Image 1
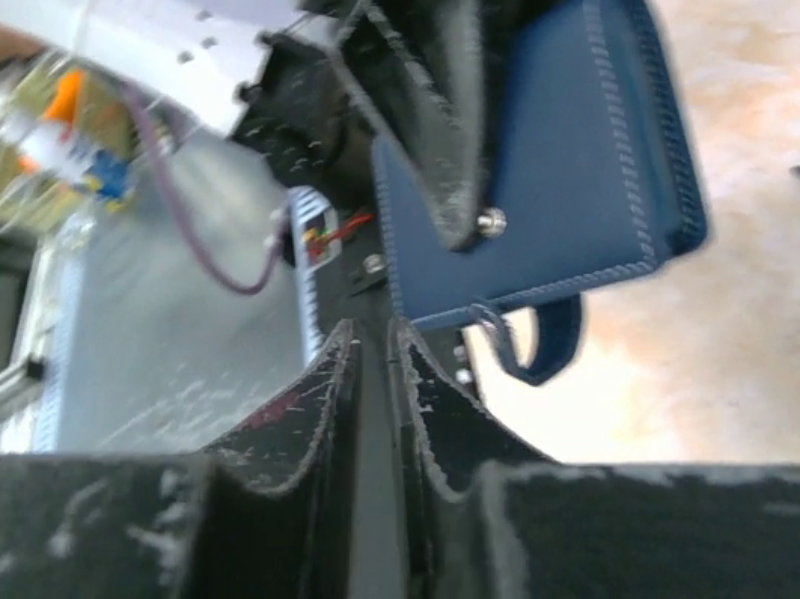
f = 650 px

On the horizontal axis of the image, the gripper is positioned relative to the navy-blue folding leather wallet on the left.
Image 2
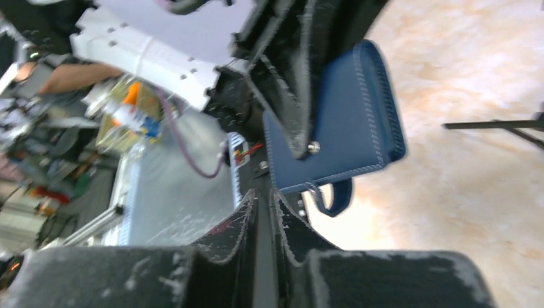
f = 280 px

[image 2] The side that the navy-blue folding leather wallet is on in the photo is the right.
